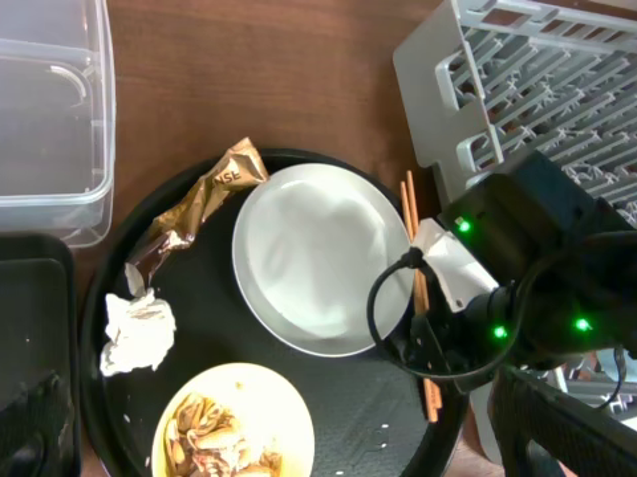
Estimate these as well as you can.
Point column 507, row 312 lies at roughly 30.0 cm from the camera.
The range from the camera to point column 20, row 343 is 30.5 cm.
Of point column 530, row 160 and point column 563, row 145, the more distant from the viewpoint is point column 563, row 145.
